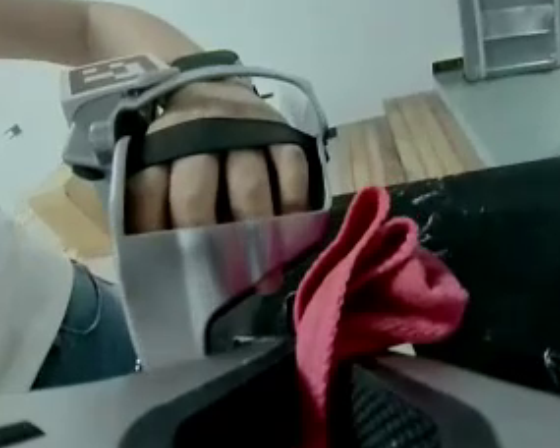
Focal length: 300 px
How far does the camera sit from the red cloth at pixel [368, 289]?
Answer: The red cloth at pixel [368, 289] lies at roughly 0.101 m from the camera.
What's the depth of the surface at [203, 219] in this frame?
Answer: In this image, the depth of the surface at [203, 219] is roughly 0.118 m.
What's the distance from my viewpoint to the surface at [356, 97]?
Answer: In this image, the depth of the surface at [356, 97] is roughly 1.732 m.
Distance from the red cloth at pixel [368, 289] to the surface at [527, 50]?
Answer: Taking depth into account, the surface at [527, 50] and the red cloth at pixel [368, 289] are 1.934 m apart.
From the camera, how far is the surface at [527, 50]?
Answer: The depth of the surface at [527, 50] is 1.131 m.
